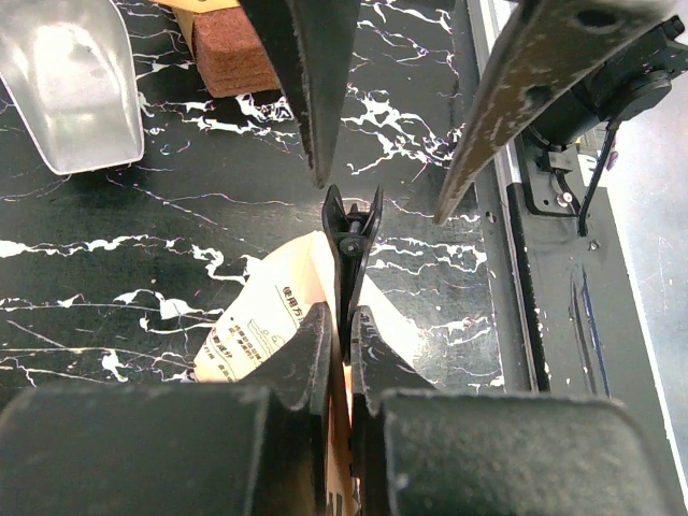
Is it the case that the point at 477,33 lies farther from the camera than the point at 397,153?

yes

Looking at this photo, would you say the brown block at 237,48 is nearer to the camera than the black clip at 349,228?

no

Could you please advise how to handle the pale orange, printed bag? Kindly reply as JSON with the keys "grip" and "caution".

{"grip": "Hold it gently but securely near its top edge", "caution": "Avoid squeezing or pulling hard, as it could crease or tear"}

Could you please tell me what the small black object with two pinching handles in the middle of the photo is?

It is a black spring clip.

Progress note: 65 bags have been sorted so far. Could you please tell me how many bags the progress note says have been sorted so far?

The note says that 65 bags have been sorted so far.

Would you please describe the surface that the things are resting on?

They are resting on a black surface with white, marble-like veins.

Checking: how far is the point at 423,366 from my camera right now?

~32.3 centimeters

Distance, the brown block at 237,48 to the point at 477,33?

~29.8 centimeters

